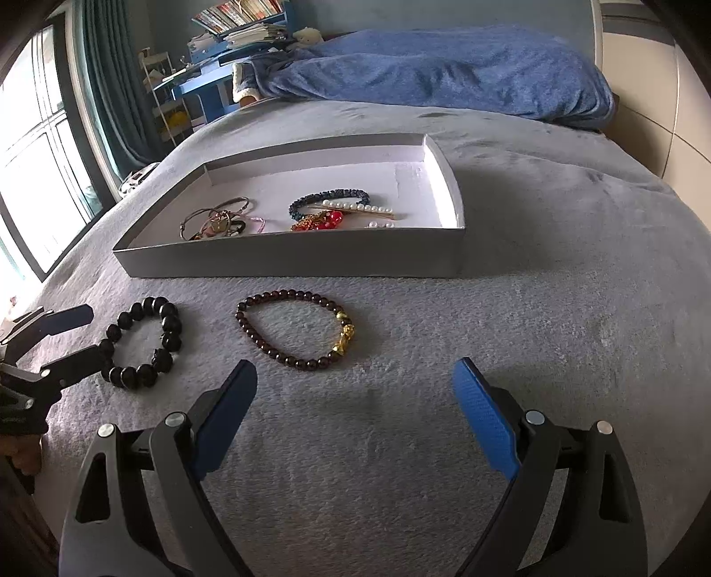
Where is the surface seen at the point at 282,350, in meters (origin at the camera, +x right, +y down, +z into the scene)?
(-0.036, 0.031, 0.138)

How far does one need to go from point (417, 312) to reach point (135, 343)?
194mm

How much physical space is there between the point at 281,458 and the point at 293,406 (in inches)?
1.01

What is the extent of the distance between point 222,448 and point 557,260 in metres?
0.23

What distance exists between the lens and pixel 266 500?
8.4 cm

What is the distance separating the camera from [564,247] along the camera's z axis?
167 mm

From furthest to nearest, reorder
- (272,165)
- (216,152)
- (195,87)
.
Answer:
(195,87), (216,152), (272,165)

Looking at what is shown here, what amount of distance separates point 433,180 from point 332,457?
0.753ft

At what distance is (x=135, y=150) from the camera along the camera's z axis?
1.25 metres

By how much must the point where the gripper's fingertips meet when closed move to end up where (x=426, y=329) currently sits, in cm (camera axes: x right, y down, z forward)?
(3.8, -1.6, 0.8)

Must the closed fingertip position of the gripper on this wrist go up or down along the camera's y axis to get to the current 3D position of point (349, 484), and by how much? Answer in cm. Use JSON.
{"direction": "down", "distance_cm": 4.0}

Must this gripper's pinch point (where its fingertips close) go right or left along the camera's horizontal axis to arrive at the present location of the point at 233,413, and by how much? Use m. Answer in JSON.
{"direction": "left", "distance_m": 0.044}

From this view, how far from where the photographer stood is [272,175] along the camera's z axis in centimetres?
30.2

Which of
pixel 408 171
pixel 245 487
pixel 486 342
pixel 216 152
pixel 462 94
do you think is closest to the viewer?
pixel 245 487

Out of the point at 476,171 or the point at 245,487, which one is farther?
the point at 476,171

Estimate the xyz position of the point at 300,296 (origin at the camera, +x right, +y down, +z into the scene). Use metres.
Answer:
(-0.031, 0.003, 0.161)

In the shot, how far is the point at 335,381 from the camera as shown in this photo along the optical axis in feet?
0.40

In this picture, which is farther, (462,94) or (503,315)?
(462,94)

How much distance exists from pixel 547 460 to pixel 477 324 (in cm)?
9.4

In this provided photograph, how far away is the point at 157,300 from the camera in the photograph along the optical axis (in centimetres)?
16.4

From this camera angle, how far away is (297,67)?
736 millimetres

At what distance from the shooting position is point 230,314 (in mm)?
160

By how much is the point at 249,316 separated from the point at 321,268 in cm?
5.3

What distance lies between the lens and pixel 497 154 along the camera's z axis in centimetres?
31.6

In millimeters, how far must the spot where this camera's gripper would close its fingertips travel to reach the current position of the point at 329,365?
12

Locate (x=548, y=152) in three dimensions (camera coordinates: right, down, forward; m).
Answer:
(0.341, -0.241, 0.337)

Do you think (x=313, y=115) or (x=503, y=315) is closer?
(x=503, y=315)
